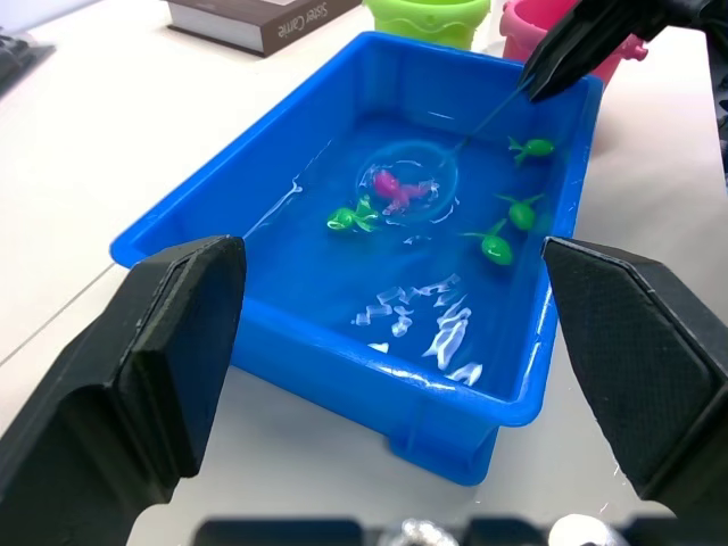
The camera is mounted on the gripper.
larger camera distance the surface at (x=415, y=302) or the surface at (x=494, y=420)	surface at (x=415, y=302)
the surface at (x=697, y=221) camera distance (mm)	321
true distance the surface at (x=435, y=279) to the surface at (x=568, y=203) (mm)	84
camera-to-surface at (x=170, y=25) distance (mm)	561
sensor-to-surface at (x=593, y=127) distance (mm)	247
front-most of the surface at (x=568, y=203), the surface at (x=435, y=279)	surface at (x=568, y=203)
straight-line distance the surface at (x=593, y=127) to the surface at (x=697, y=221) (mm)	145
